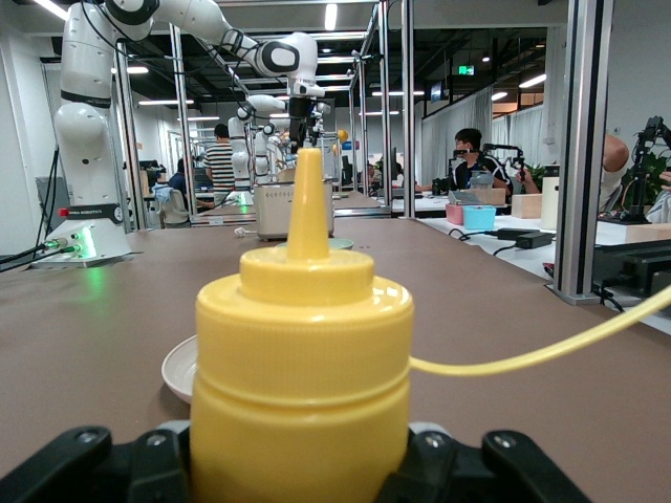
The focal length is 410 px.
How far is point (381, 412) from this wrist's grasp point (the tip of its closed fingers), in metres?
0.075

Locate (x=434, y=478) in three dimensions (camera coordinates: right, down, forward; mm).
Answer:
(24, 55, 98)

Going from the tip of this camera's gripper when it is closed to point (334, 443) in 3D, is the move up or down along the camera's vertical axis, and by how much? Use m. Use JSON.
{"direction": "up", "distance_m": 0.018}

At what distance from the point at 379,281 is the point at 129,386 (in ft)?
1.232

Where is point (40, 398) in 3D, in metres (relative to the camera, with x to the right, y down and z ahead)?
(-0.280, 0.137, 0.378)

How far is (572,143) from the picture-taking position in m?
0.570

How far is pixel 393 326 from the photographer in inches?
3.76

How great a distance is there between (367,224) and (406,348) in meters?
1.500

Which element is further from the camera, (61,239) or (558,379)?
(61,239)

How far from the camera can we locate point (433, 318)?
0.550 metres

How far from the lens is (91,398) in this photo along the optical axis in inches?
14.74

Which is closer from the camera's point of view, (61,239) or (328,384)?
(328,384)

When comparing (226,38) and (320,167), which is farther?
(226,38)

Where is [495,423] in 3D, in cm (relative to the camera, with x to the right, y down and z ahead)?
(12.3, 13.3, 31.4)

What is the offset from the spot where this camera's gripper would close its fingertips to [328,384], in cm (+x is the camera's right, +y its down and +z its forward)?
(0.9, -3.1, -7.6)

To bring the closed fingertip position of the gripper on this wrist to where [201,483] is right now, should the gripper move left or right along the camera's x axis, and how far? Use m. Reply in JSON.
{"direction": "left", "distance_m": 0.021}

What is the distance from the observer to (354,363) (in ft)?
0.292

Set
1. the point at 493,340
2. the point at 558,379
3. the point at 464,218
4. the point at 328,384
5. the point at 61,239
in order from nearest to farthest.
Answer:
the point at 328,384 → the point at 558,379 → the point at 493,340 → the point at 61,239 → the point at 464,218

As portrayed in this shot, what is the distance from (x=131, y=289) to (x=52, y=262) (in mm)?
417

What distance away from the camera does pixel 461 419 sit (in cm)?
32.2

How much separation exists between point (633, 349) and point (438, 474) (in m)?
0.448

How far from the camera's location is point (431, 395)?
359 millimetres

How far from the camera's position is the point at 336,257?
0.343ft

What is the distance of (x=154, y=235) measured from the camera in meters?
1.520

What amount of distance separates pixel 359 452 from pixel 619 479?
0.256 meters

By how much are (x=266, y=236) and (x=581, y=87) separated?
94.6 cm

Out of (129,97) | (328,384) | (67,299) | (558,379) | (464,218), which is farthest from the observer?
(129,97)
